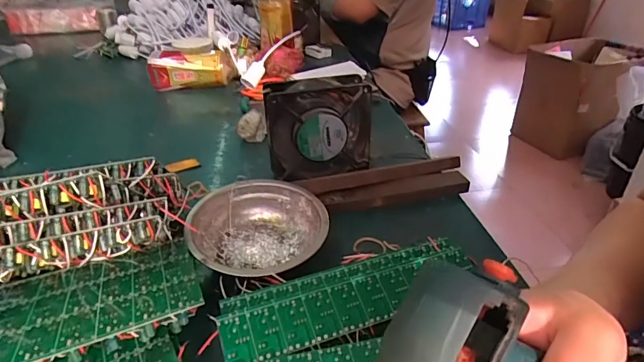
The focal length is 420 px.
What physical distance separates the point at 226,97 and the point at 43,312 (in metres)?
0.58

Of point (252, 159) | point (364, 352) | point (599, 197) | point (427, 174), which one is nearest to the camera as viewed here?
point (364, 352)

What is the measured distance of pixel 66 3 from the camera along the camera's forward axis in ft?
4.13

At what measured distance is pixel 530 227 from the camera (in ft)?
6.03

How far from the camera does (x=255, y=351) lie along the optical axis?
278mm

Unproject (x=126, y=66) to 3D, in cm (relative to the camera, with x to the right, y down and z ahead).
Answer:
(-46.7, -27.3, 100.0)

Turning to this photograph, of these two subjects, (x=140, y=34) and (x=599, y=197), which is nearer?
(x=140, y=34)

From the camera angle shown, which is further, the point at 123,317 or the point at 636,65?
the point at 636,65

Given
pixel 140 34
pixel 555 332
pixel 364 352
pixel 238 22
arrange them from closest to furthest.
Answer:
pixel 555 332 < pixel 364 352 < pixel 140 34 < pixel 238 22

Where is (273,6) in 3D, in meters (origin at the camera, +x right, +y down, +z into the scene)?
(-0.095, -0.341, 0.818)

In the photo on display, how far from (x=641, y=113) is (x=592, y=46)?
0.66 metres

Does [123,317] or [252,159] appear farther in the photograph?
[252,159]

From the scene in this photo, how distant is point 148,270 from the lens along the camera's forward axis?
0.30m

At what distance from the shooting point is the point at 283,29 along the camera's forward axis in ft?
2.81

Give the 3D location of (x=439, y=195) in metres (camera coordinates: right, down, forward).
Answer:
(0.136, 0.017, 0.485)

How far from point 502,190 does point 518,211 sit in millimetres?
112

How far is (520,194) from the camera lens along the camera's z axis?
1.90 meters

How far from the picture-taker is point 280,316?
0.29 metres

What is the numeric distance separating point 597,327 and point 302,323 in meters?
0.18

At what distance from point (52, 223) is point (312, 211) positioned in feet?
0.71

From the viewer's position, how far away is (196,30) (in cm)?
103.0

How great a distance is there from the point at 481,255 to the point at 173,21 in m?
0.91

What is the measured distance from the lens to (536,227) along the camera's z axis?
1.84 meters
